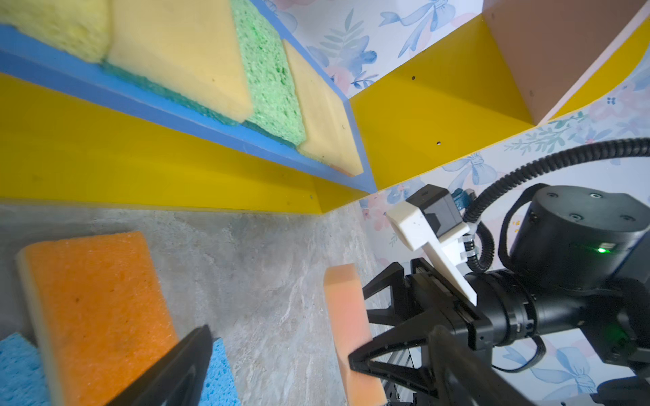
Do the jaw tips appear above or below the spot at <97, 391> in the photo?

above

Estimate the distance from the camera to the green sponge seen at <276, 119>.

174 mm

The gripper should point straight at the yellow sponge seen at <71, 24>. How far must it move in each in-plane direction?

90 mm left / 107 mm up

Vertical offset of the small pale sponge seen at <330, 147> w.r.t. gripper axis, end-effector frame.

32 mm up

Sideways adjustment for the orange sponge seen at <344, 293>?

22 mm right

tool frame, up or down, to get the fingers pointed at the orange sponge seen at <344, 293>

down

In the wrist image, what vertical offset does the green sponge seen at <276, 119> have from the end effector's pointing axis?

67 mm up

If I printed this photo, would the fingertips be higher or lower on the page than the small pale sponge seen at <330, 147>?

lower

